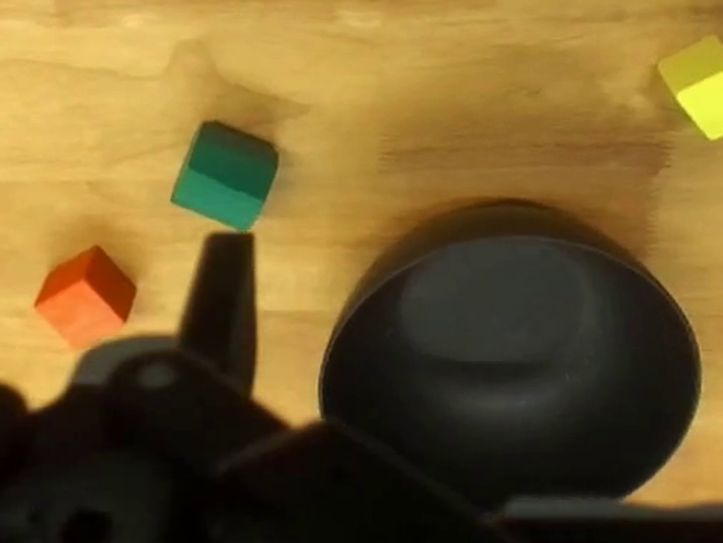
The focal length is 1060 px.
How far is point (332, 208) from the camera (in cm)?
51.1
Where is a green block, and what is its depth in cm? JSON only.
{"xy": [227, 176], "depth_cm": 46.3}
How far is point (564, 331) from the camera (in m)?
0.536
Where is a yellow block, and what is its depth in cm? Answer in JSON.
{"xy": [716, 87], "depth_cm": 44.1}
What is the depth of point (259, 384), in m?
0.564
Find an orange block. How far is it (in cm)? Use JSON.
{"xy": [87, 298], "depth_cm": 50.3}
